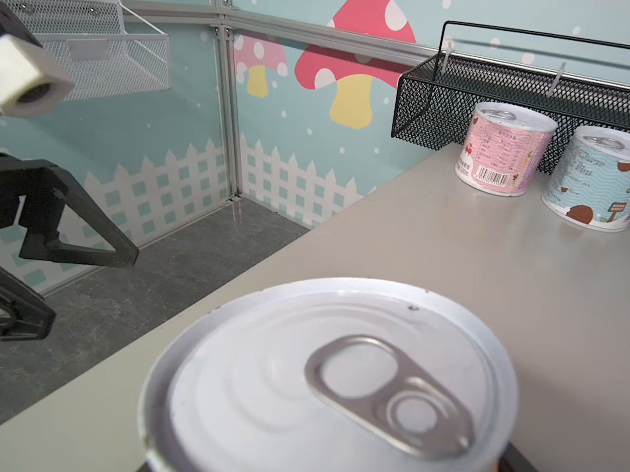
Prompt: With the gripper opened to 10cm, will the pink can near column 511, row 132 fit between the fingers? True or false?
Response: True.

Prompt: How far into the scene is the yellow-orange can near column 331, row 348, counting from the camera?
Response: The yellow-orange can near column 331, row 348 sits about 7.8cm away.

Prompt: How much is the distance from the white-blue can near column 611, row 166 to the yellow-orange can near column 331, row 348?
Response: About 30.1cm.

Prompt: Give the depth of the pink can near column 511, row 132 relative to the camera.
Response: Close to 28.6cm.

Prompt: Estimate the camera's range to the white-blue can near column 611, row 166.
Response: That's 26.1cm.

